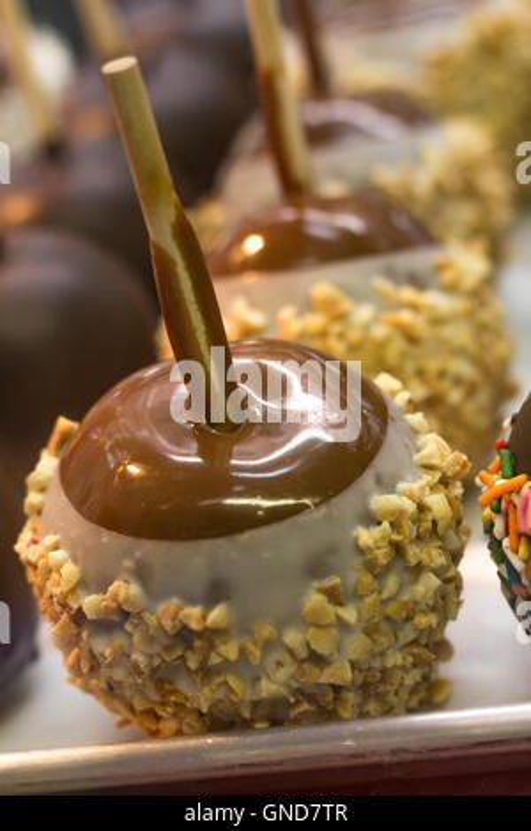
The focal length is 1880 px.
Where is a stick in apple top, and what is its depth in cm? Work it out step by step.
Pixel: (170, 241)
Endpoints: (117, 60), (227, 428)
Size in the image = √((227 − 117)² + (428 − 60)²) = 384 px
Actual size ≈ 8.0 cm
Distance = focal length × actual size ÷ size in the image = 1880 × 8.0 ÷ 384 = 39.2 cm
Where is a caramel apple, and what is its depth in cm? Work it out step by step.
Pixel: (241, 520)
Endpoints: (108, 64), (321, 716)
Size in the image = √((321 − 108)² + (716 − 64)²) = 686 px
Actual size ≈ 14.2 cm
Distance = focal length × actual size ÷ size in the image = 1880 × 14.2 ÷ 686 = 38.9 cm
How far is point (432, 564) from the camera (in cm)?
39.2
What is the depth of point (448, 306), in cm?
48.9
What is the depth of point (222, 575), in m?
0.38
